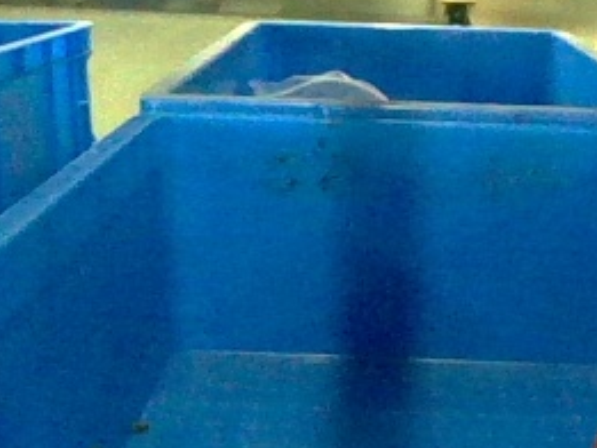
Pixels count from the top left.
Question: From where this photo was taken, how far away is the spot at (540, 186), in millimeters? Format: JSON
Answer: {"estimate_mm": 553}

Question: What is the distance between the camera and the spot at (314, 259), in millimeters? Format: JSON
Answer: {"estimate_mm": 577}

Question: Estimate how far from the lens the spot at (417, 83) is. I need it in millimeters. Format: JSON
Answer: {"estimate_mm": 999}

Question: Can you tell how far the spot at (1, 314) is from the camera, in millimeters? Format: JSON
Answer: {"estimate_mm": 326}

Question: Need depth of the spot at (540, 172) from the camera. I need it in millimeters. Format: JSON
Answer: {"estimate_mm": 550}

